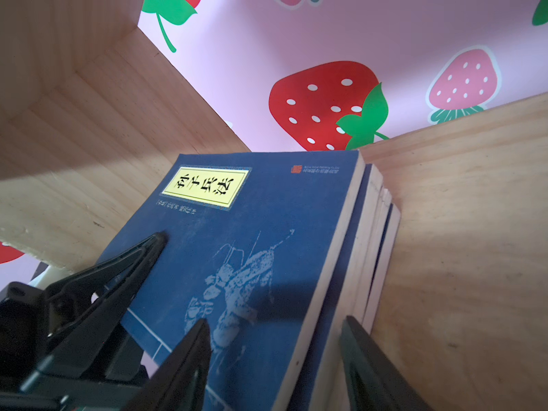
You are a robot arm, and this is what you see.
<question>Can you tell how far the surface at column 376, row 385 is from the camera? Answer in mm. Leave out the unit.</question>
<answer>65</answer>
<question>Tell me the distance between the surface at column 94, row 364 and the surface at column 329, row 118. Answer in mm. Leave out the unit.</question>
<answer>377</answer>
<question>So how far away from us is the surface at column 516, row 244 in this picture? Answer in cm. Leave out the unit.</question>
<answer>9.6</answer>
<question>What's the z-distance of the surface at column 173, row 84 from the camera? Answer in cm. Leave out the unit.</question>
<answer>25.1</answer>
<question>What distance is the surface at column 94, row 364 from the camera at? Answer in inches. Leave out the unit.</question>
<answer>5.3</answer>
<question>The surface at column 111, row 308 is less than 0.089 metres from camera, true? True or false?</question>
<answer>false</answer>
